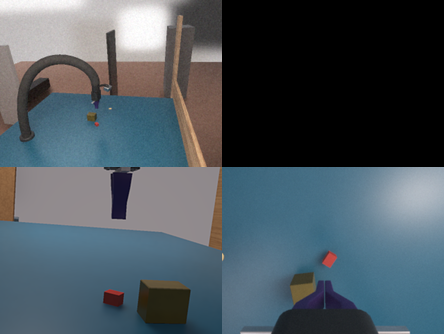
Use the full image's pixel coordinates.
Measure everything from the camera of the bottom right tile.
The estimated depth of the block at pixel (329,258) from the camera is 27.5 centimeters.
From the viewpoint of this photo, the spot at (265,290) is 30.2 centimeters away.
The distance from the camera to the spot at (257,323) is 32.3 centimeters.
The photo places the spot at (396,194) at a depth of 27.2 centimeters.
